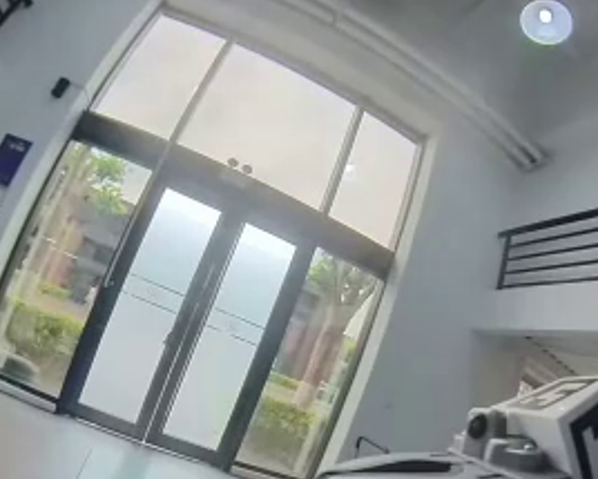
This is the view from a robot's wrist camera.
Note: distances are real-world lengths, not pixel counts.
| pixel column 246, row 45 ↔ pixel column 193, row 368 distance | 372.3 centimetres |
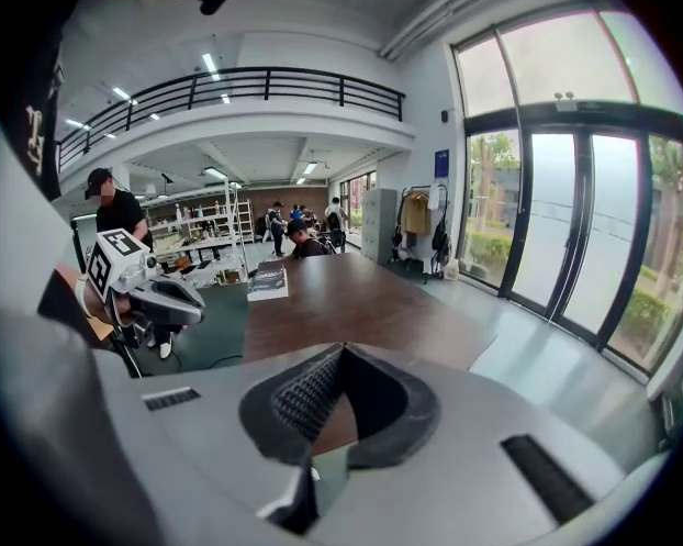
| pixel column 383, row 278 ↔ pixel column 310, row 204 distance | 508.1 centimetres |
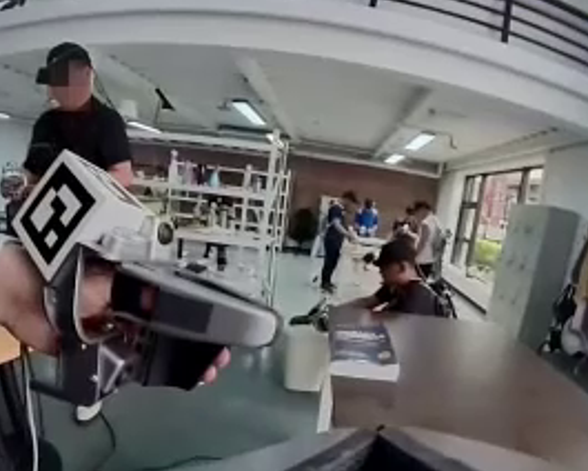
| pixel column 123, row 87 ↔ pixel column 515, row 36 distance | 551.7 centimetres |
